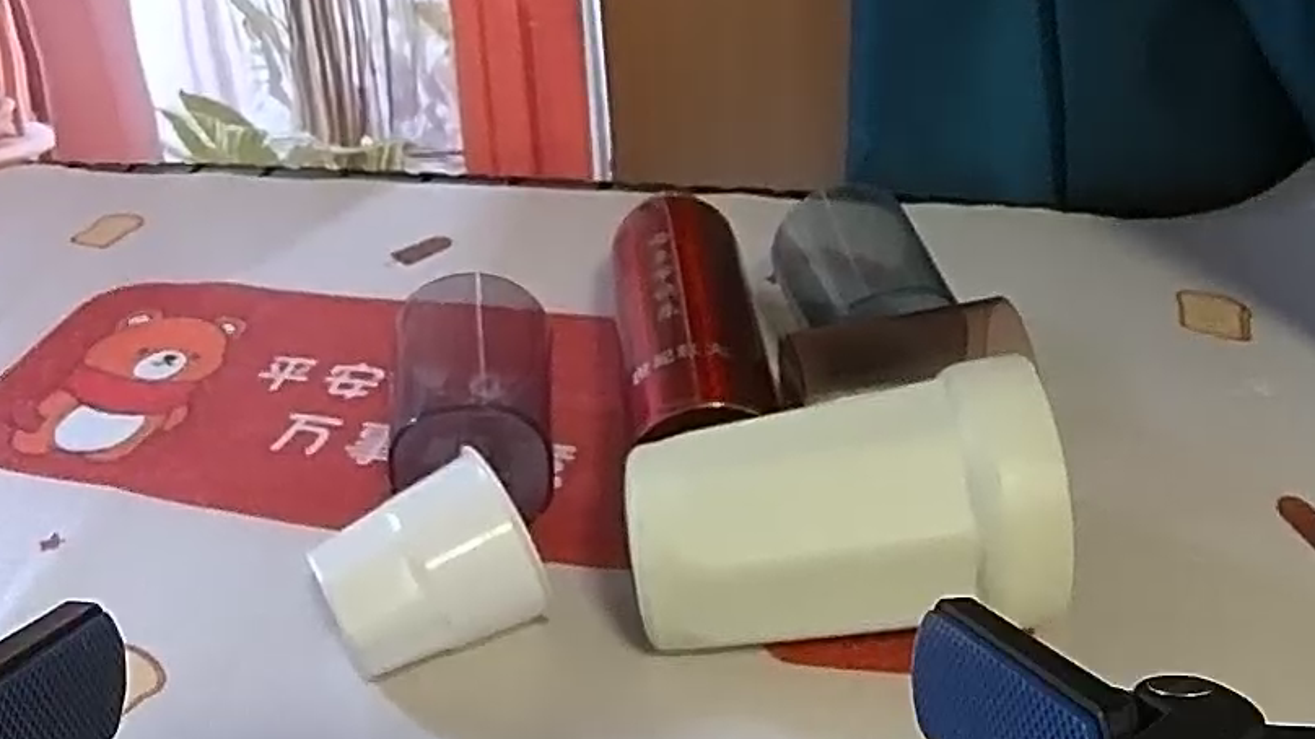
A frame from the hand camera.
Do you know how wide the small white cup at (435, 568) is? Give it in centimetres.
~6.9 centimeters
